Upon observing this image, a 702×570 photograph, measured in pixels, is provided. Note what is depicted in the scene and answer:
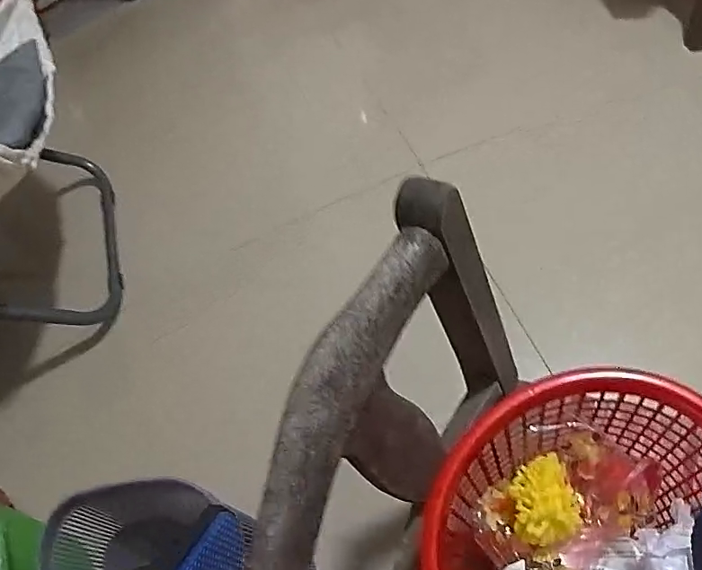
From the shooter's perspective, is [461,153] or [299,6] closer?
[461,153]

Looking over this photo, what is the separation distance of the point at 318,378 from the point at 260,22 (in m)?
1.44

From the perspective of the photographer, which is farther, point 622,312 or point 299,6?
point 299,6

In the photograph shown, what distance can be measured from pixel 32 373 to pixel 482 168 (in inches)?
39.01

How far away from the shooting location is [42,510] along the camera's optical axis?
0.87 meters

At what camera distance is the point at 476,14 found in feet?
4.14

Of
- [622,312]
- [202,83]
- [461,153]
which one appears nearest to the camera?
[622,312]

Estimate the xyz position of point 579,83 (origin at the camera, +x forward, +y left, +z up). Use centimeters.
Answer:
(106.6, -46.5, 45.0)

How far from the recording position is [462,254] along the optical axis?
13.16 inches

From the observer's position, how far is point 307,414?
0.867 feet

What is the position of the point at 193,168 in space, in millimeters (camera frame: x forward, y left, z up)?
(1178, 353, 260)

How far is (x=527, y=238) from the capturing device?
0.89 meters

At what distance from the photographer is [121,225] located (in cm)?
115.1

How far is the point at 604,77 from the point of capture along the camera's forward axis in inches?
41.83

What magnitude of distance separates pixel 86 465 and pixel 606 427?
0.88 metres

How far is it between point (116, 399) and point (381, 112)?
2.508ft

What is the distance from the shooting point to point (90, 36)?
169.2cm

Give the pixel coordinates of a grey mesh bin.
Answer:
[109, 533]
